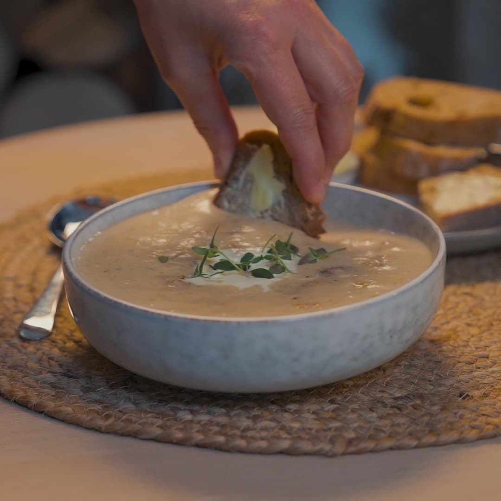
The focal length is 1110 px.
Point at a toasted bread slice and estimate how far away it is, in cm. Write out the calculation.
Location: (424, 157)
Edge pixels: (371, 151), (480, 161)
Size in the image = sqrt((480 - 371)^2 + (161 - 151)^2) = 109 px
Real size ≈ 7.5 cm
Distance = focal length * real size / size in the image = 1110 * 7.5 / 109 = 76.4 cm
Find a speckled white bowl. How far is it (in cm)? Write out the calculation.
Location: (267, 336)
Edge pixels: (80, 326), (438, 299)
Size in the image = sqrt((438 - 80)^2 + (326 - 299)^2) = 359 px
Real size ≈ 14.9 cm
Distance = focal length * real size / size in the image = 1110 * 14.9 / 359 = 46.1 cm
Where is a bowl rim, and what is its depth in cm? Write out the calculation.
Location: (275, 318)
Edge pixels: (62, 261), (438, 264)
Size in the image = sqrt((438 - 62)^2 + (264 - 261)^2) = 376 px
Real size ≈ 16.1 cm
Distance = focal length * real size / size in the image = 1110 * 16.1 / 376 = 47.5 cm
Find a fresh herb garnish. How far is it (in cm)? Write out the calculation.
Location: (250, 258)
Edge pixels: (158, 258), (345, 247)
Size in the image = sqrt((345 - 158)^2 + (258 - 247)^2) = 187 px
Real size ≈ 8.7 cm
Distance = focal length * real size / size in the image = 1110 * 8.7 / 187 = 51.6 cm
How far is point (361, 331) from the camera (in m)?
0.459
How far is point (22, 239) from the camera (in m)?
0.674
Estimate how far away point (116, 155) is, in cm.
85.5
